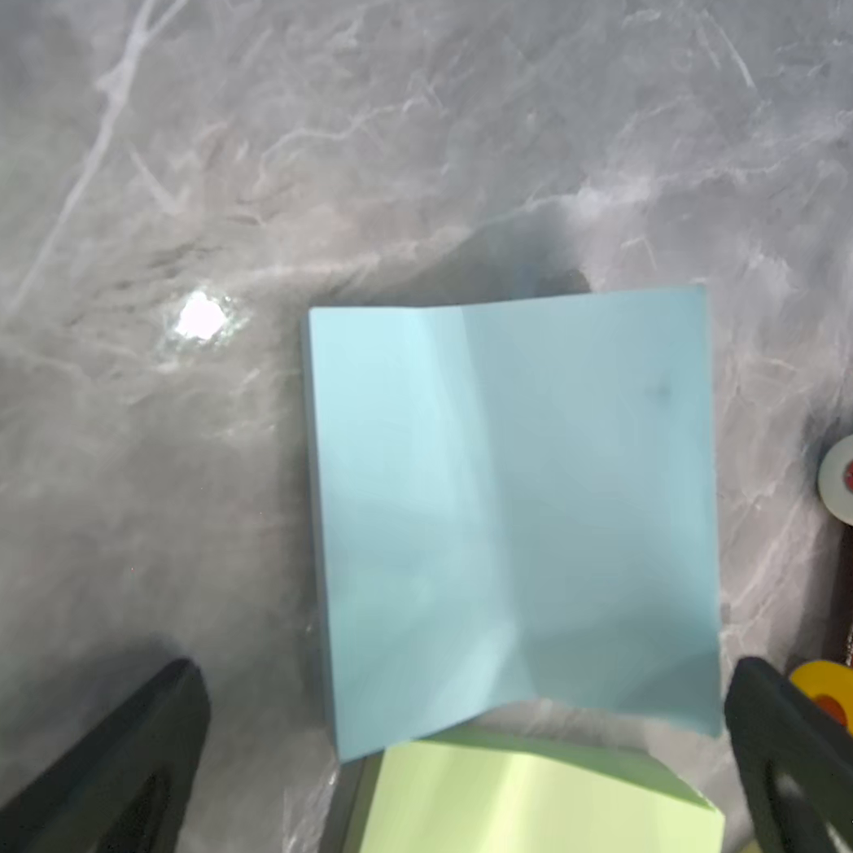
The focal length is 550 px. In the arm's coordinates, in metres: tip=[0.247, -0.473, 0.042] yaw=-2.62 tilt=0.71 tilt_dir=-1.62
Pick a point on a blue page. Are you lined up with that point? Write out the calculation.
Blue page: pixel (512, 443)
Spot straight below the gripper: (441, 659)
Offset right in the image ~ 0.013 m
Offset up in the image ~ 0.040 m
Image right, in the arm's axes = (cos(yaw), sin(yaw)) = (cos(-2.62), sin(-2.62)) = (-0.867, -0.498)
Image up, in the arm's axes = (-sin(yaw), cos(yaw)) = (0.498, -0.867)
Move = offset right * image right + offset up * image up = 0.013 * (-0.867, -0.498) + 0.040 * (0.498, -0.867) = (0.009, -0.041) m
New position = tip + move = (0.247, -0.473) + (0.009, -0.041) = (0.256, -0.514) m
Distance to move = sqrt(0.009**2 + (-0.041)**2) = 0.042 m
Lined up (within 0.02 m)? 0.042 >= 0.02, so no
